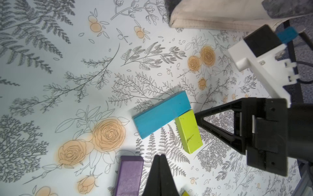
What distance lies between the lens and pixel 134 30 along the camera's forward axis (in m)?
0.160

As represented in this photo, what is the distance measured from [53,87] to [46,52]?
0.118 feet

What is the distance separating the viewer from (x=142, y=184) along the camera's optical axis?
64 mm

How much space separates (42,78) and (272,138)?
0.242 metres

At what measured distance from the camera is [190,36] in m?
0.200

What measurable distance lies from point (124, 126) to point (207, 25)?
0.229 metres

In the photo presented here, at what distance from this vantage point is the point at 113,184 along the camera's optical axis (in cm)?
14.2

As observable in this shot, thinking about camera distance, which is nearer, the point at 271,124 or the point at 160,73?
the point at 271,124

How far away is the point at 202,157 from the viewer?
0.201 meters

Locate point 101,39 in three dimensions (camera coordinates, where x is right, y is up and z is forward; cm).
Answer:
(-7.3, 7.0, 14.2)

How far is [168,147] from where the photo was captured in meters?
0.174

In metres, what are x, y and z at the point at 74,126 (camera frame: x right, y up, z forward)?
(-0.097, -0.031, 0.127)

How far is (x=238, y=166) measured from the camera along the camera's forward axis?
0.241 m

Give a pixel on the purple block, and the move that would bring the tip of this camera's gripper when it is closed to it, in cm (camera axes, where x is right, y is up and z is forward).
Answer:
[130,175], offset (-3.4, -4.0, 4.1)

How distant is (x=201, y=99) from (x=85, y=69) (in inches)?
7.38

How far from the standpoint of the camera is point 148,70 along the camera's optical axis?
16.6 cm

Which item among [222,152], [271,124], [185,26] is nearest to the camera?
[271,124]

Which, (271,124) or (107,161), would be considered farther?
(107,161)
